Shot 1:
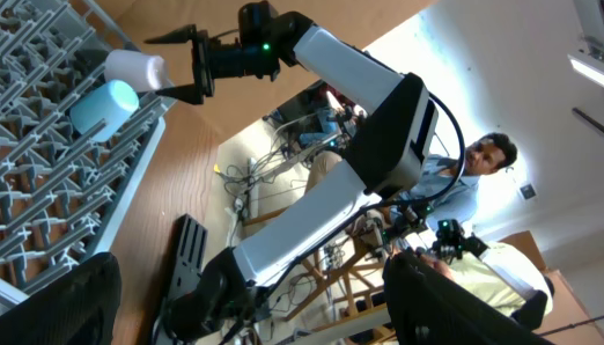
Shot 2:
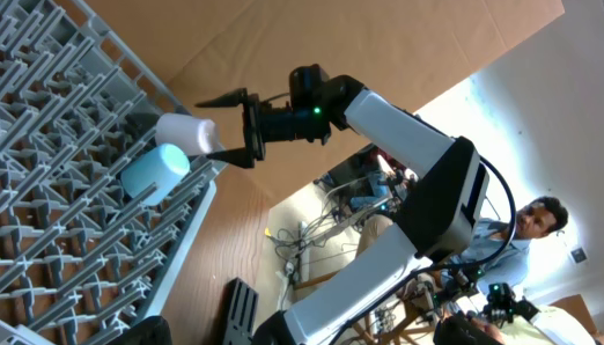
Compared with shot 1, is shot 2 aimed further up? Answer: yes
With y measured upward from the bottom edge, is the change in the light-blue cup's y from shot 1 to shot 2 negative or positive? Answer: negative
